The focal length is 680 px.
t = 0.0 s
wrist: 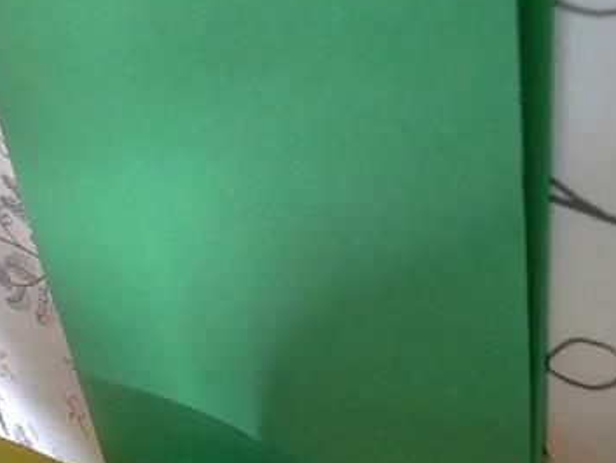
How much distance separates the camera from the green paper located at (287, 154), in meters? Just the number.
0.071

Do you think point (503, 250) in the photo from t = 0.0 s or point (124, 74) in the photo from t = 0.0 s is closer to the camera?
point (503, 250) in the photo from t = 0.0 s

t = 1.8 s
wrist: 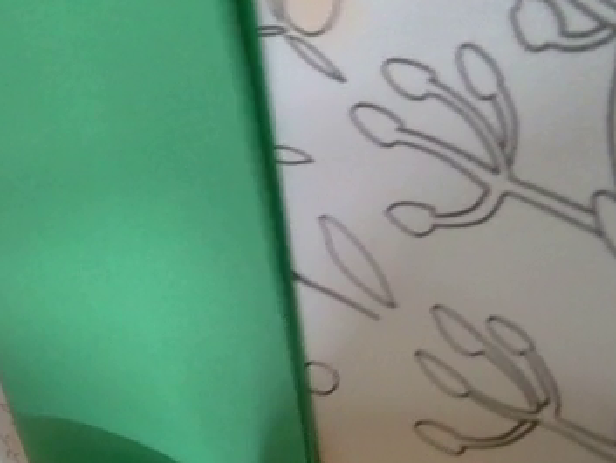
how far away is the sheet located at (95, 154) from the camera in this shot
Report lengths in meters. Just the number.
0.092

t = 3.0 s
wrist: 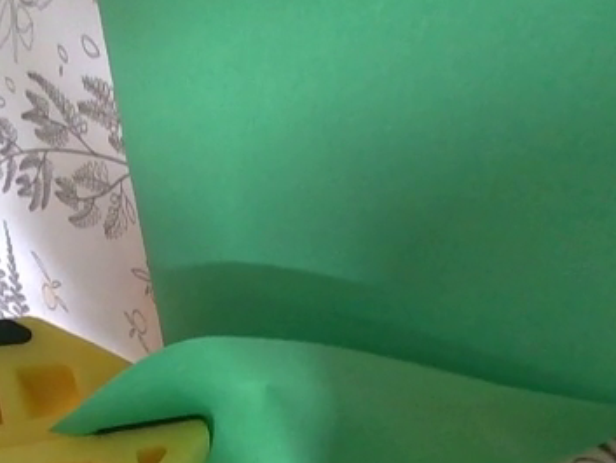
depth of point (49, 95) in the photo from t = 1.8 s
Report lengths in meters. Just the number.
0.095

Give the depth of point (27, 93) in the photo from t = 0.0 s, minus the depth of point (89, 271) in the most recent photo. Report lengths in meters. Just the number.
-0.048

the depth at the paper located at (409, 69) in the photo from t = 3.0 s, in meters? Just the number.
0.079

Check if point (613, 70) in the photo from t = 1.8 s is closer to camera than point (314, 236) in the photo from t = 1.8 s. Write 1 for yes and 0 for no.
1

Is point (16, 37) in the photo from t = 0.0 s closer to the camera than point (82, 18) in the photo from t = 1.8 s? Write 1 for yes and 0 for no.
0

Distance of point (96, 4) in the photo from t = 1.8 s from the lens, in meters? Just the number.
0.082

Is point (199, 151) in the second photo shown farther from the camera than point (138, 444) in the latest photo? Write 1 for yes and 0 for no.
0

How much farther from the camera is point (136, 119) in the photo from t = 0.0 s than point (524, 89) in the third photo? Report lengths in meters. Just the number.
0.020

